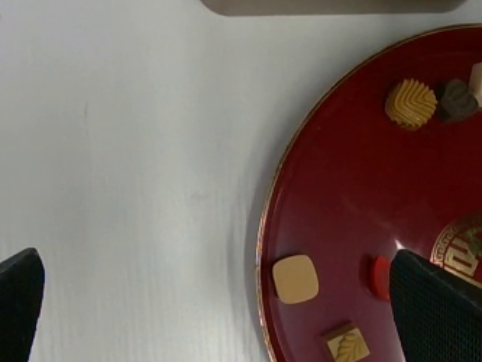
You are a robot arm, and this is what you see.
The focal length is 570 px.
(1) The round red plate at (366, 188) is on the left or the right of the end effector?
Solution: Right, I think.
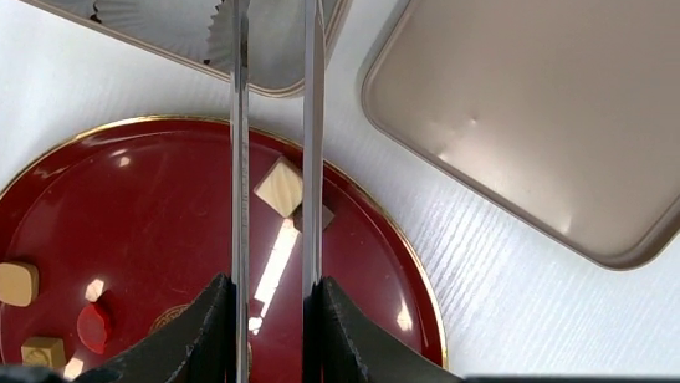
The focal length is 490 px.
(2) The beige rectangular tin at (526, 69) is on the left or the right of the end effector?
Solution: Right, I think.
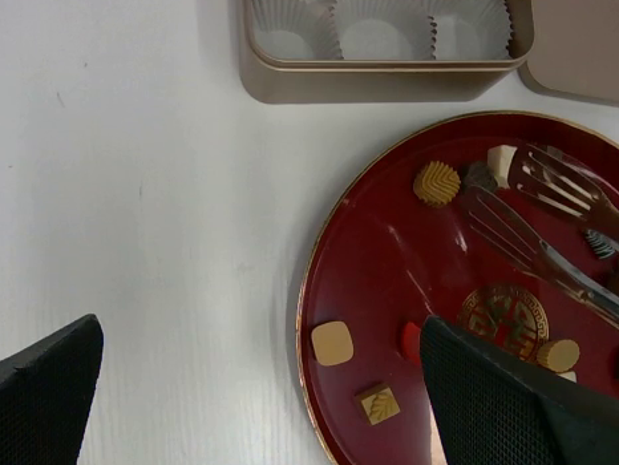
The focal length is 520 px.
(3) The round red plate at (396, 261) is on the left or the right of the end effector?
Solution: Right, I think.
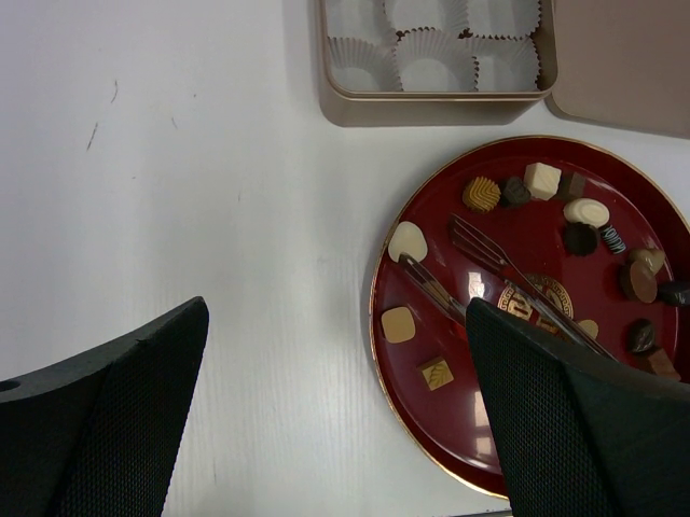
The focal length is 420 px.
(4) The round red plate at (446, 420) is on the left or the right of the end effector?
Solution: Right, I think.
